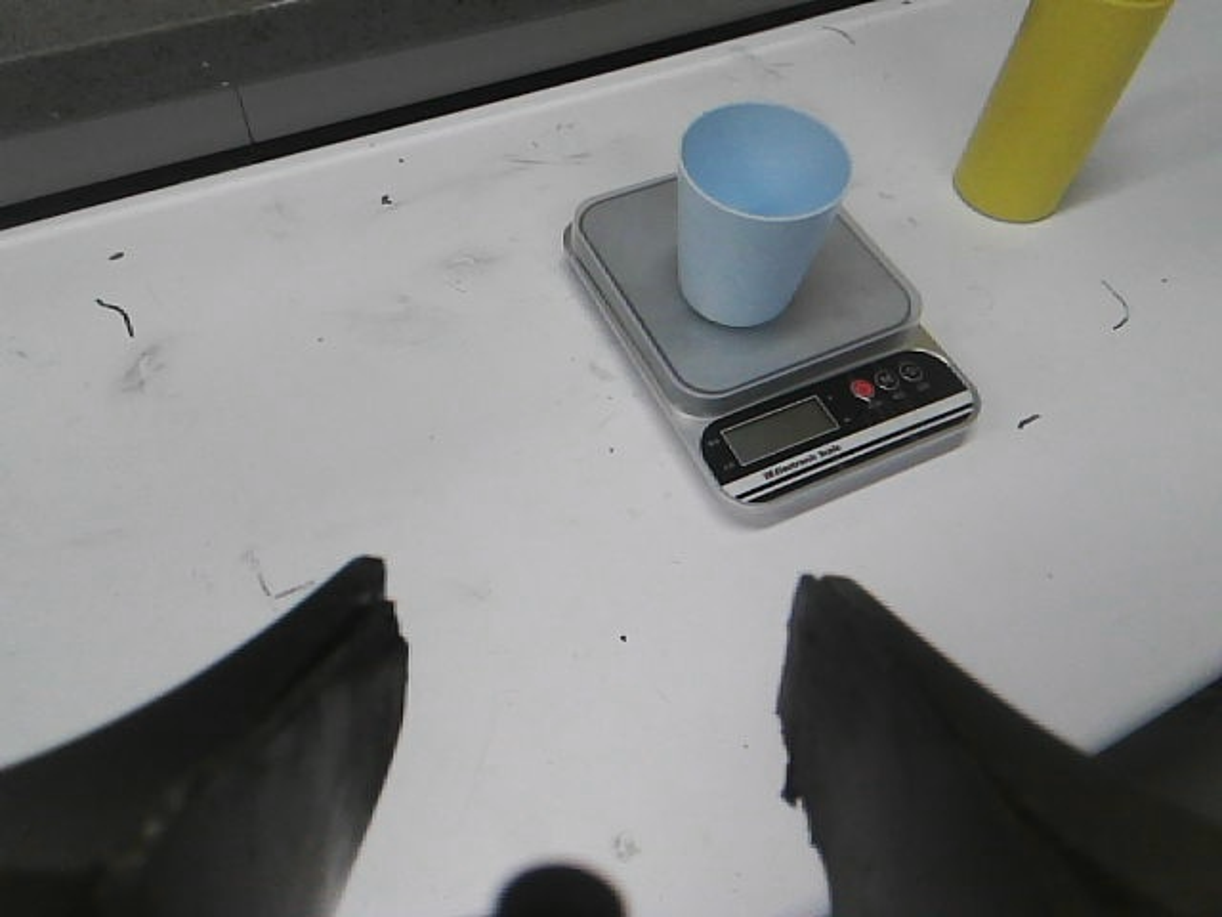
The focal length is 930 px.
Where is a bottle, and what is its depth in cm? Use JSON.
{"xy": [1051, 98], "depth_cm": 50.1}
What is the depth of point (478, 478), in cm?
44.3
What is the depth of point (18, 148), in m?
0.495
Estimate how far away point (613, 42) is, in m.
0.629
